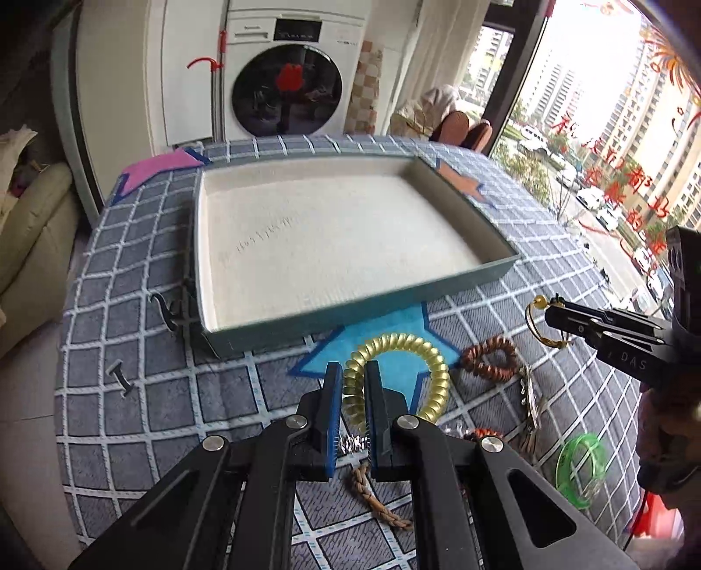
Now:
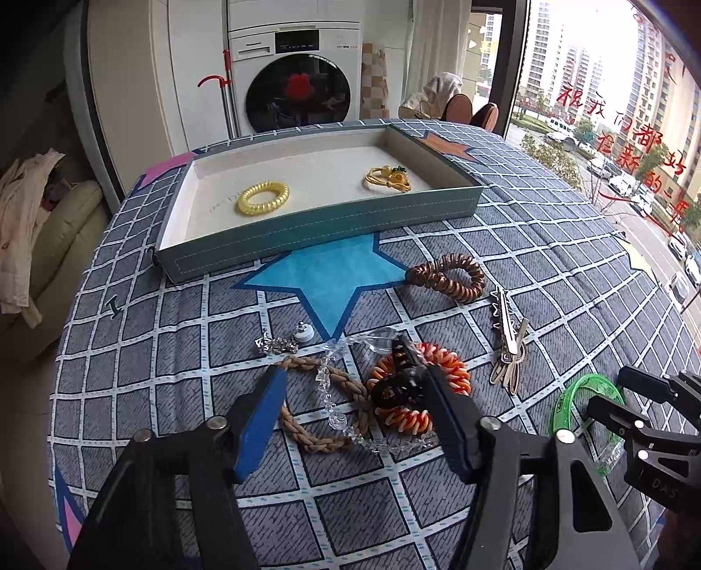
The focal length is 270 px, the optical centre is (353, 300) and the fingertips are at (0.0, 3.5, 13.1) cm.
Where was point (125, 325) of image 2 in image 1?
[148, 411]
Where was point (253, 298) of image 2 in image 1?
[316, 388]
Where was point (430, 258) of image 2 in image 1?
[474, 338]
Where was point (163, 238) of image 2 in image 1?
[202, 308]
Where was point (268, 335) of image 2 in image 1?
[343, 431]
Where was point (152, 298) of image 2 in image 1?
[179, 379]
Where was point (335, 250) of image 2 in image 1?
[390, 327]
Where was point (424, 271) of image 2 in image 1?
[474, 357]
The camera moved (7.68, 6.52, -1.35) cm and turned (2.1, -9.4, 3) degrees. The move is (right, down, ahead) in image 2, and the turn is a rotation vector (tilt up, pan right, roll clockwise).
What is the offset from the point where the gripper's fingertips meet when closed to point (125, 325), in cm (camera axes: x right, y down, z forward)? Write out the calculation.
In image 1: (148, 411)
Lens distortion: too large to triangulate
Depth by eye: about 16.1 cm
Right of the camera: about -18.5 cm
Down from the camera: about 2.1 cm
Offset = (right, down, depth) - fingertips = (-18.5, 2.1, 16.1) - (0.0, 3.5, 13.1) = (-18.5, -1.4, 3.0) cm
Between the fingers? no
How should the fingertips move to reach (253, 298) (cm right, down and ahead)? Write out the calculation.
In image 1: (316, 388)
Lens distortion: small
Corrected for the turn = (316, 388) rotated by (-2.1, 9.4, -3) degrees = (365, 399)
Parallax in x = 365 - 253 = 112 px
Pixels from centre = 365 - 353 = 12 px
Depth = (focal length * move right - pixels from centre * move ahead) / parallax = (270 * 7.68 - 12 * (-1.35)) / 112 = (2073.6 - (-16.2)) / 112 = 2089.8 / 112 = 18.7 cm
Right of the camera: about -7.2 cm
Down from the camera: about -0.1 cm
Offset = (right, down, depth) - fingertips = (-7.2, -0.1, 18.7) - (0.0, 3.5, 13.1) = (-7.2, -3.6, 5.6) cm
Between the fingers? no
